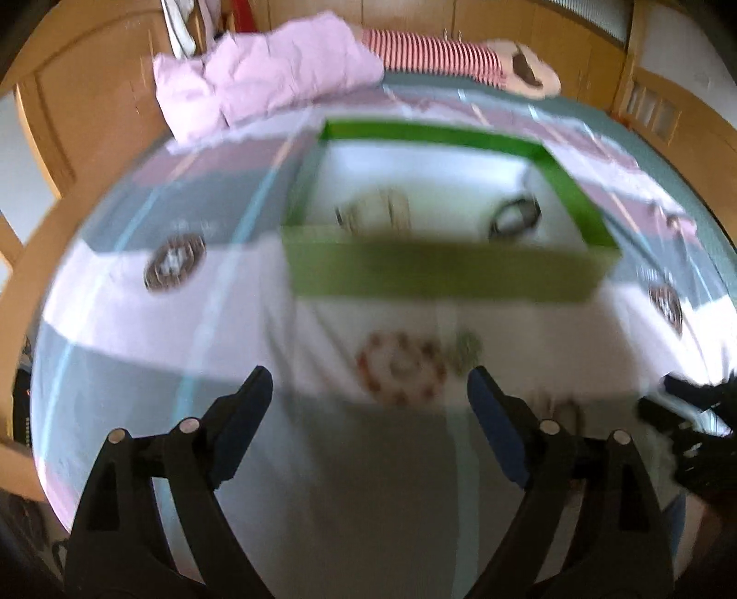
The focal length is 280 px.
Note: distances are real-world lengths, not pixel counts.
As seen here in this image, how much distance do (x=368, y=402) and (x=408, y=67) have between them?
104.2cm

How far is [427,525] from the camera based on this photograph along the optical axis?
128mm

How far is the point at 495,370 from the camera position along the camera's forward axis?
18.9cm

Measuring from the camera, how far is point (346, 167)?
33.0 centimetres

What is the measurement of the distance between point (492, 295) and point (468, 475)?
13.7 cm

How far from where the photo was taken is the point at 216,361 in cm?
19.1

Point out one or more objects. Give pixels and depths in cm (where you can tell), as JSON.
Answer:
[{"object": "green box", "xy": [437, 272], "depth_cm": 19.2}, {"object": "dark bangle", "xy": [513, 216]}, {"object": "red-striped pillow", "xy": [433, 55], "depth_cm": 71.5}, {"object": "red bead bracelet", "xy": [400, 368]}, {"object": "pink quilt", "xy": [258, 69], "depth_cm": 42.4}, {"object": "pale beaded bracelet", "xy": [377, 212]}]

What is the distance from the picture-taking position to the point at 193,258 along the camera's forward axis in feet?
0.827

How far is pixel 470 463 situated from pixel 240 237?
28.4 centimetres

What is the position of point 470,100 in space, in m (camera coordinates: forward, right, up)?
(0.560, 0.256, 0.486)

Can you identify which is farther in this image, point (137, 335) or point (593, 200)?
point (593, 200)

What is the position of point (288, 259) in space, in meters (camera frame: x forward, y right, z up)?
(0.186, -0.054, 0.023)

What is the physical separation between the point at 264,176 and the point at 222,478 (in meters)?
0.357

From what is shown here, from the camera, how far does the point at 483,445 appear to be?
0.158m

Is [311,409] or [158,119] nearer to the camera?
[311,409]

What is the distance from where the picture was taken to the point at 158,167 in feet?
1.266

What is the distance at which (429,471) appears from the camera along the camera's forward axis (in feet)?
0.493

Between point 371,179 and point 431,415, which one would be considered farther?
point 371,179
